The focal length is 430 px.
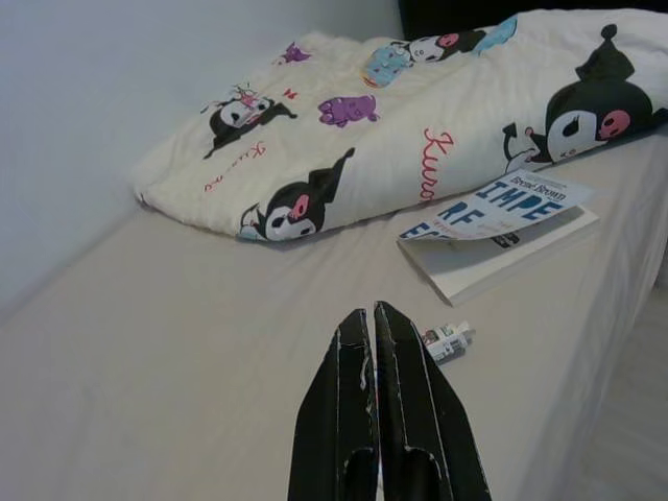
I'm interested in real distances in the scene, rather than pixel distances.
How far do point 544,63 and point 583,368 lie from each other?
0.427 meters

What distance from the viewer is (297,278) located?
1.978ft

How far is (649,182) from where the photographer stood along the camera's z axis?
53.8cm

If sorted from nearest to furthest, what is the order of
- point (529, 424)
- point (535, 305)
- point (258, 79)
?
point (529, 424)
point (535, 305)
point (258, 79)

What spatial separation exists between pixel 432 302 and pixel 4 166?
739mm

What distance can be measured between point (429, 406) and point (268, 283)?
21.78 inches

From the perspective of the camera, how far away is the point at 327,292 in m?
0.562

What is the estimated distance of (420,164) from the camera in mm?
584

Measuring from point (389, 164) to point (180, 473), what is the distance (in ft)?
1.462

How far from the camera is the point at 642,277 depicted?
0.543 metres

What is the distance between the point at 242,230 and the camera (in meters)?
0.687

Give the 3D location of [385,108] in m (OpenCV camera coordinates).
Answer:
(0.081, -0.256, 0.761)

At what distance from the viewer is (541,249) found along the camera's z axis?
48.6 cm

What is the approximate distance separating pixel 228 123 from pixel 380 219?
46.5cm

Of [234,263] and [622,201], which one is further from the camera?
[234,263]

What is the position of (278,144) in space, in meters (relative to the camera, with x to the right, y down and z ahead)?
(-0.117, -0.200, 0.800)

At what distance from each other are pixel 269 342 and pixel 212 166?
1.466 feet

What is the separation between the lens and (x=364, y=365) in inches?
3.33

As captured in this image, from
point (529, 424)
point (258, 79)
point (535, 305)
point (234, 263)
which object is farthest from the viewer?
point (258, 79)

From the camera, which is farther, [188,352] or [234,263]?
[234,263]

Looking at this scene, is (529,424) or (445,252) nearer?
(529,424)

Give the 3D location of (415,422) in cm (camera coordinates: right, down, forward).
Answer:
(1.3, 2.9, 7.1)

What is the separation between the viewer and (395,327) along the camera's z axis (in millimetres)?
92
